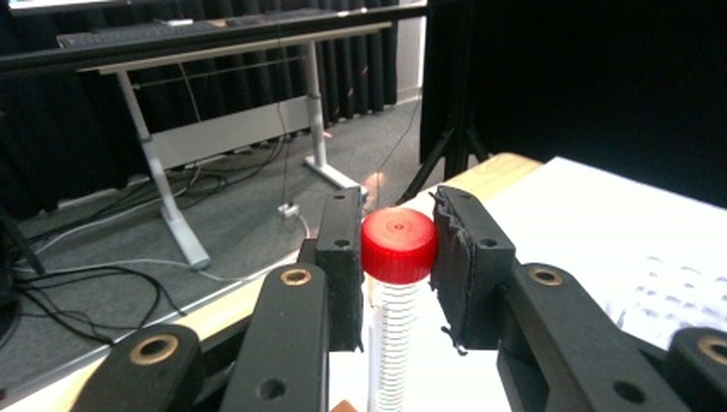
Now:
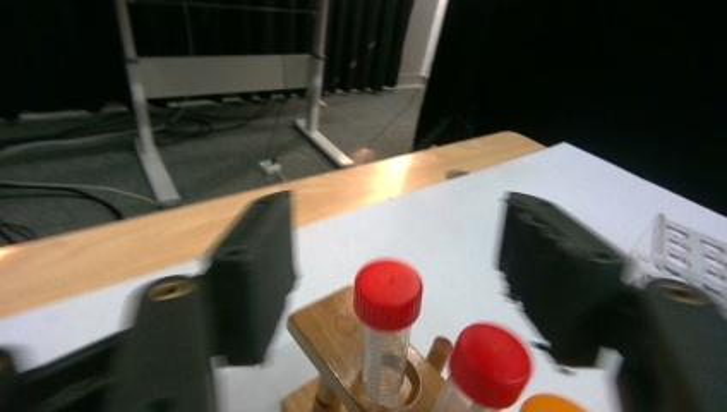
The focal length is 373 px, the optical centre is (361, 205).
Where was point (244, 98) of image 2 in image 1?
[253, 146]
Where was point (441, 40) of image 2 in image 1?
[428, 60]
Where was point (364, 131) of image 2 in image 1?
[372, 155]
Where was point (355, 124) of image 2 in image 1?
[363, 150]
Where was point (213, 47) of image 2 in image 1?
[217, 106]
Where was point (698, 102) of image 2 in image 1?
[693, 78]
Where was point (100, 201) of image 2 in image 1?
[139, 274]
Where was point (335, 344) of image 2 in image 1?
out of view
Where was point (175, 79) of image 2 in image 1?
[187, 147]
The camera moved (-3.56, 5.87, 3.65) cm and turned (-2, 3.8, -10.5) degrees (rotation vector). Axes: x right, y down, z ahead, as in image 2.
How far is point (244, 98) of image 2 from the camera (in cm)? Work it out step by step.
Same point in image 1: (253, 146)
Lens distortion: small
Without the rotation = (253, 146) rotated by (2, -3.8, 10.5) degrees = (239, 110)
Shift in y = 110 - 98 = 12 px
Pixels from centre = 110 - 205 = -95 px
Depth = (focal length × move down - pixels from centre × move ahead) / shift = (373 × 5.87 - (-95) × 3.65) / 12 = (2189.51 - (-346.75)) / 12 = 2536.26 / 12 = 211.4 cm
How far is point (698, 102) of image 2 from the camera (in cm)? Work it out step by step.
Same point in image 1: (693, 78)
Lens distortion: small
Without the rotation = (693, 78) rotated by (2, -3.8, 10.5) degrees = (671, 129)
Shift in x = 671 - 698 = -27 px
Pixels from centre = 671 - 361 = 310 px
Depth = (focal length × move right - pixels from centre × move ahead) / shift = (373 × (-3.56) - 310 × 3.65) / (-27) = (-1327.88 - 1131.5) / (-27) = -2459.38 / (-27) = 91.1 cm
